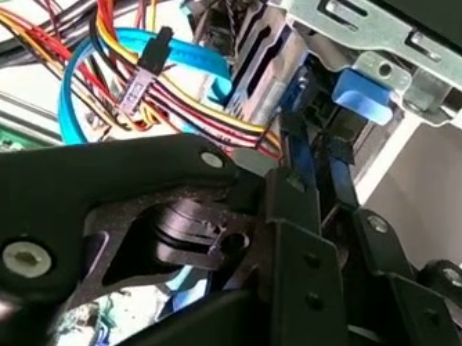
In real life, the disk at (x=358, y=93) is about 0.018 meters long.
